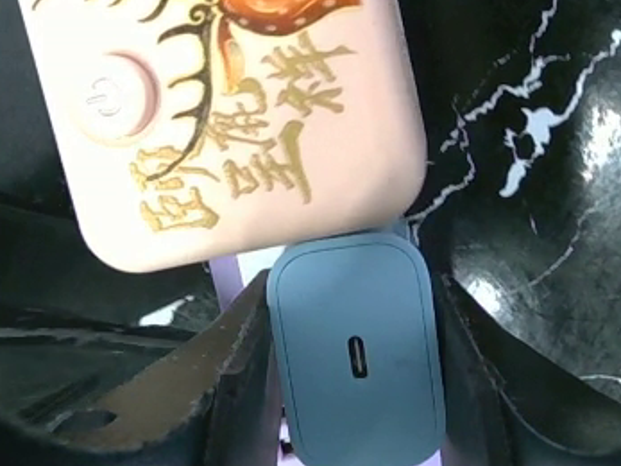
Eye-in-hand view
which of point (x=33, y=348) and point (x=238, y=219) does the camera see from farther away
(1) point (x=238, y=219) (2) point (x=33, y=348)
-> (2) point (x=33, y=348)
Range to point (x=206, y=153)?
(1) 6.9 cm (2) 10.5 cm
-> (2) 10.5 cm
For this image, determine the depth of point (x=414, y=264).
(1) 5.5 cm (2) 11.6 cm
-> (2) 11.6 cm
From the camera, how far is point (x=74, y=42)?
(1) 6.0 cm (2) 10.5 cm
-> (2) 10.5 cm
What distance is point (x=145, y=25) from the camera at?
(1) 10.3 cm (2) 5.5 cm (3) 2.9 cm
-> (1) 10.3 cm
Would you say point (x=297, y=81) sits under 25 cm away from the camera?
(1) Yes (2) No
-> (1) Yes
